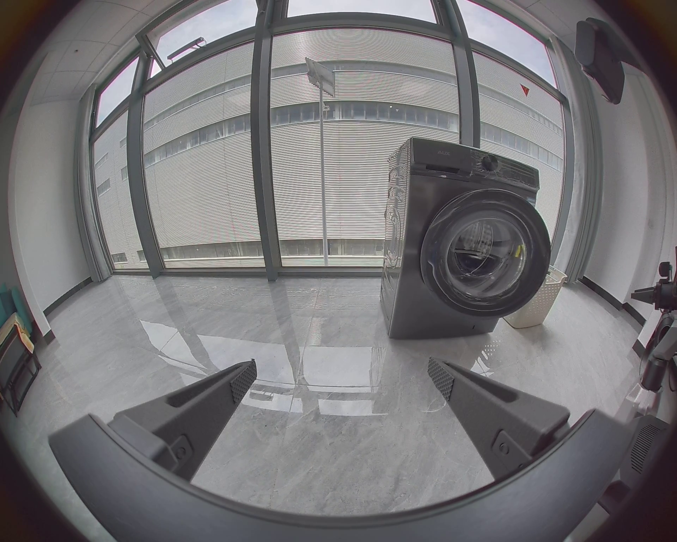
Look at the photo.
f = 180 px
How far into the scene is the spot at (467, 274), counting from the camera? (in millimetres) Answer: 668 millimetres.
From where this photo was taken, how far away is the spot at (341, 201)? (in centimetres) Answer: 129 centimetres.
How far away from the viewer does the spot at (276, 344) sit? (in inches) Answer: 32 inches.
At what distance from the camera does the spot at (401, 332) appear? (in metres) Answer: 0.79 metres.
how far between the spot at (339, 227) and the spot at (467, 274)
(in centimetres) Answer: 95 centimetres.
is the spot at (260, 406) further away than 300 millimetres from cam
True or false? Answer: True.
